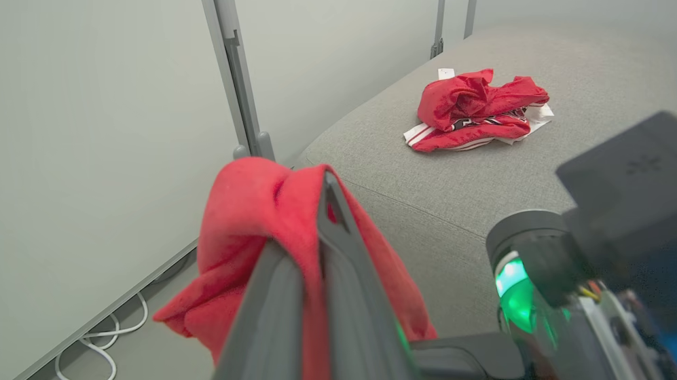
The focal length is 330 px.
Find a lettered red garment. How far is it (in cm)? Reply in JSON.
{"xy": [471, 110], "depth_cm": 46.0}
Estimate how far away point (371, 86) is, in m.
1.20
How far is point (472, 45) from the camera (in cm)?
95.3
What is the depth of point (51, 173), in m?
0.51
